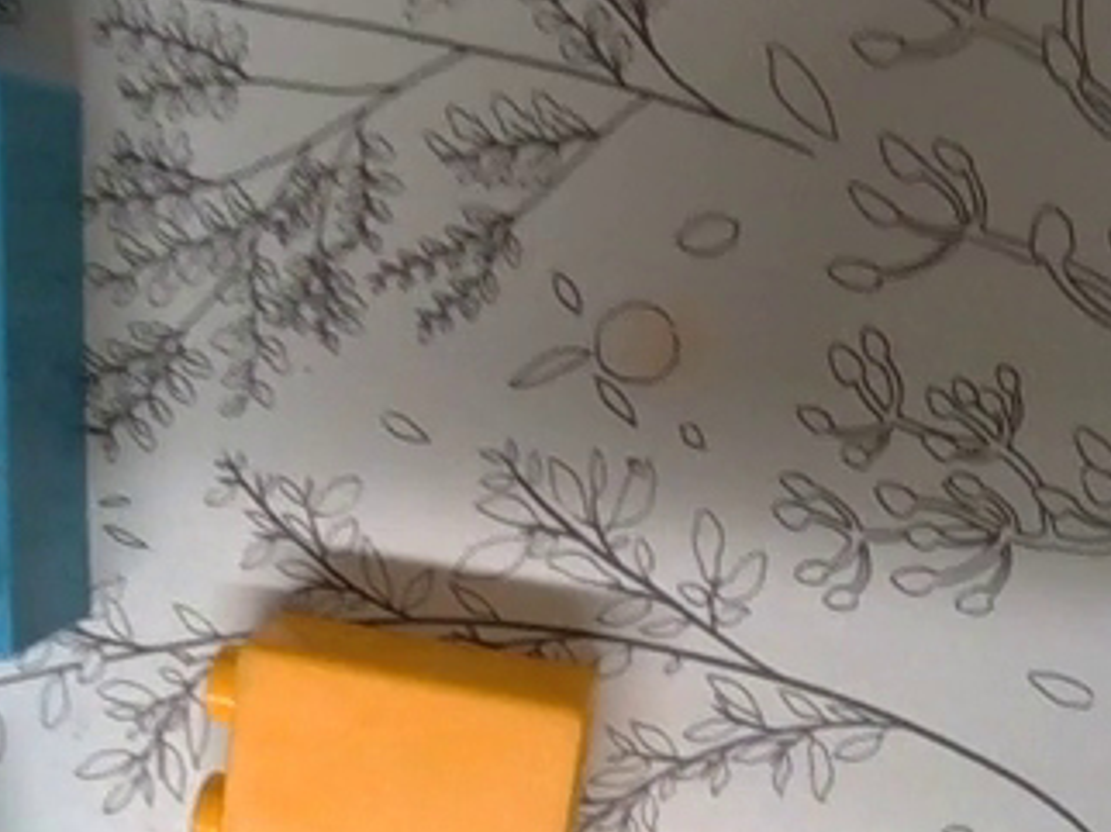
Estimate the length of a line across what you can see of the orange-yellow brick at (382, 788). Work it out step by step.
Physical size ≈ 3.9 cm
Opposite edges: (221, 759), (574, 824)
Apparent size = √((574 − 221)² + (824 − 759)²) = 359 px
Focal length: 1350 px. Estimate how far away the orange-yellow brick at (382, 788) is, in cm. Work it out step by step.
Depth = focal length × physical size / apparent size = 1350 × 3.9 / 359 = 14.7 cm
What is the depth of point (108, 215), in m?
0.158
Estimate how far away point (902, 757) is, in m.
0.149
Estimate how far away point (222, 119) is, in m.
0.153
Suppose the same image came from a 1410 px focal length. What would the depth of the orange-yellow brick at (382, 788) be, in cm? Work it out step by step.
Depth = focal length × physical size / apparent size = 1410 × 3.9 / 359 = 15.3 cm
